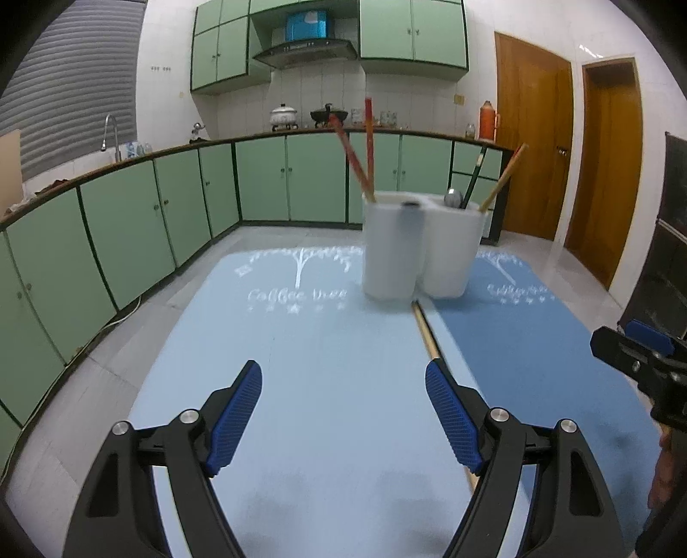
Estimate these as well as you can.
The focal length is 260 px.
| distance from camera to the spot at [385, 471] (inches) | 6.0 |
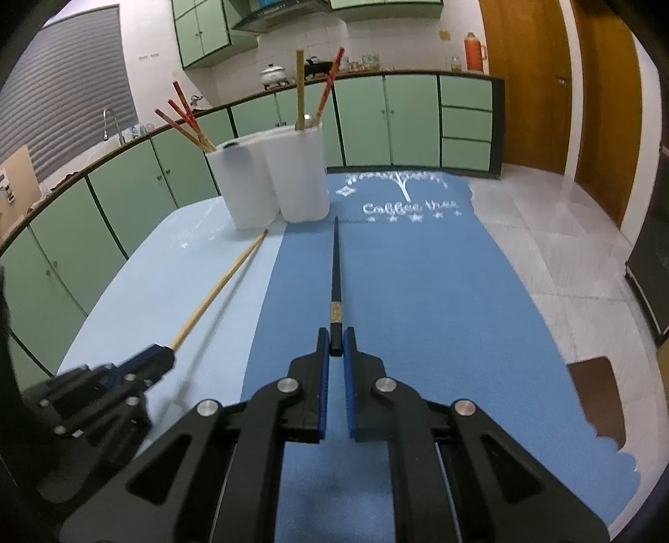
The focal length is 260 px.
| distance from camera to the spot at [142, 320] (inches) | 9.2 |
